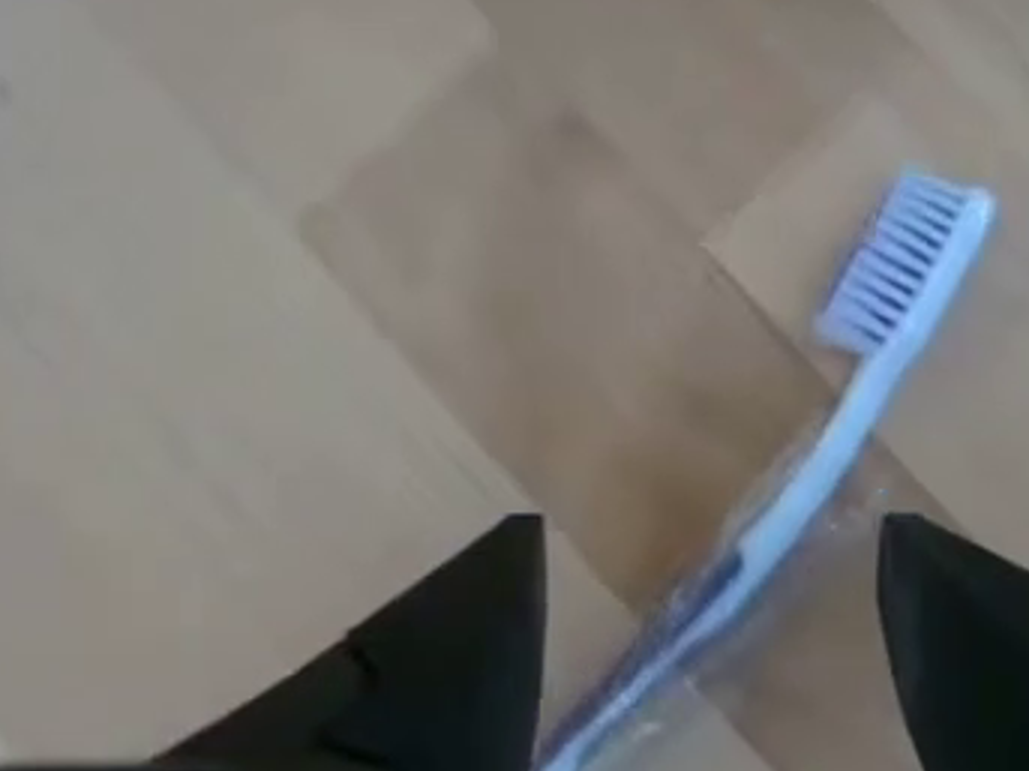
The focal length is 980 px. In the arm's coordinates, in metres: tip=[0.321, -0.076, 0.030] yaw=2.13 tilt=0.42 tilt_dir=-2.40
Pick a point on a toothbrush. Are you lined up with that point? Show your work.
Toothbrush: pixel (907, 268)
Where the gripper would land: (722, 523)
Gap right in the picture: about 0.028 m
Gap up in the picture: about 0.039 m
Picture right, in the arm's axes = (cos(yaw), sin(yaw)) = (cos(2.13), sin(2.13)) = (-0.531, 0.848)
Picture up, in the arm's axes = (-sin(yaw), cos(yaw)) = (-0.848, -0.531)
Move = gap right * picture right + gap up * picture up = 0.028 * (-0.531, 0.848) + 0.039 * (-0.848, -0.531) = (-0.048, 0.003) m
New position = tip + move = (0.321, -0.076) + (-0.048, 0.003) = (0.273, -0.073) m
Length of the move = sqrt((-0.048)^2 + 0.003^2) = 0.048 m
Lined up (within 0.02 m)? 0.048 >= 0.02, so no
